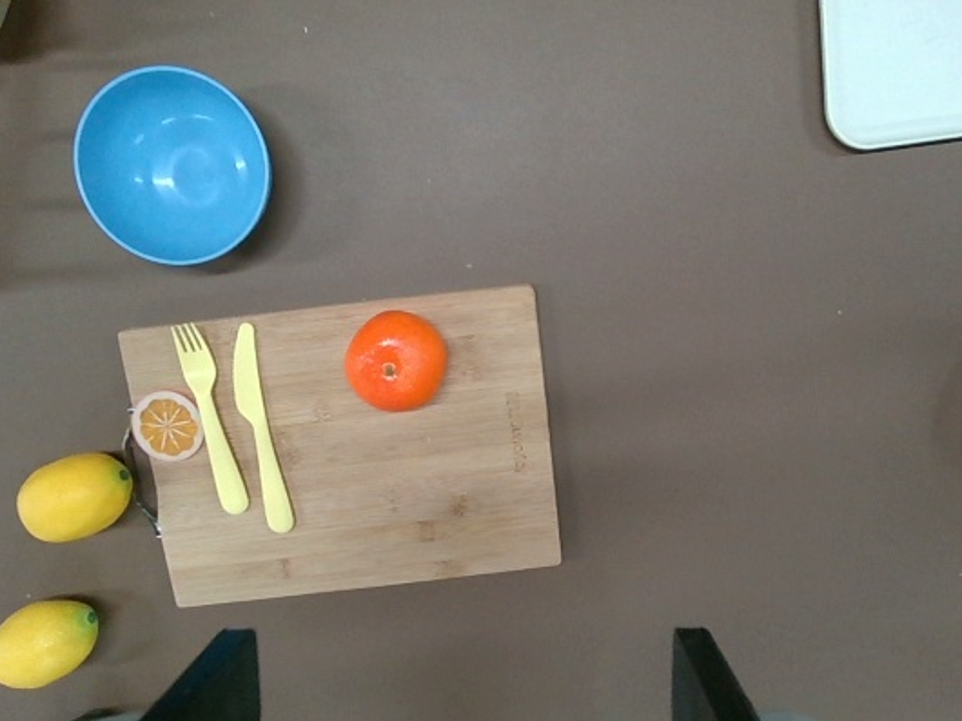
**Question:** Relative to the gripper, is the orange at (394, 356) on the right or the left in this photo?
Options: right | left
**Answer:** left

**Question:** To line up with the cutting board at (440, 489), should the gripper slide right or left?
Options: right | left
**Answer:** left

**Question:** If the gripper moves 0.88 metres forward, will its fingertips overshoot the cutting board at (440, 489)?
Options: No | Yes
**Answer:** Yes

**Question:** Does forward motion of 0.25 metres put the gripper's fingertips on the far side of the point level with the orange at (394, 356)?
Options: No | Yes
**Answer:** No

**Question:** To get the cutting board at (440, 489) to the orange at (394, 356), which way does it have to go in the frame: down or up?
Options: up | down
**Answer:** up

